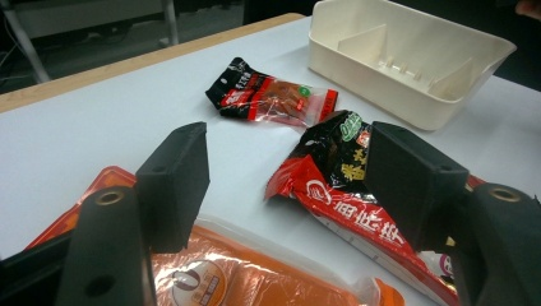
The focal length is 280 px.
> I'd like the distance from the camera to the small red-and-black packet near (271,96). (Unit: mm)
Approximately 334 mm.
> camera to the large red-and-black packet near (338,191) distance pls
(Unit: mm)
Approximately 244 mm.
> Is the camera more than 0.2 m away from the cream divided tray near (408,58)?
Yes.
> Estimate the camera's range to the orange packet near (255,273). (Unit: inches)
Approximately 7.4 in.
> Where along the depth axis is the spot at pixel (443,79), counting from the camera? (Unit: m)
Approximately 0.319 m.
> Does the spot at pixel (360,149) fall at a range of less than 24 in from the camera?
Yes.
